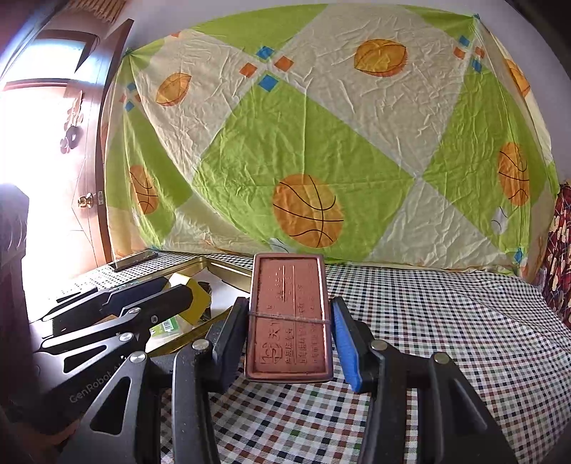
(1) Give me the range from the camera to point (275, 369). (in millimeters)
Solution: 92 millimeters
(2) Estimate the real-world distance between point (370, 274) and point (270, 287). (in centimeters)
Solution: 38.5 centimeters
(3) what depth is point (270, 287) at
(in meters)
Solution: 0.118 meters
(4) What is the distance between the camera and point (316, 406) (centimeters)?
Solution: 16.3 centimeters
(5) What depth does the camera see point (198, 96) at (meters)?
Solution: 0.448 meters
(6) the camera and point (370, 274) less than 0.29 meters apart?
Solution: no
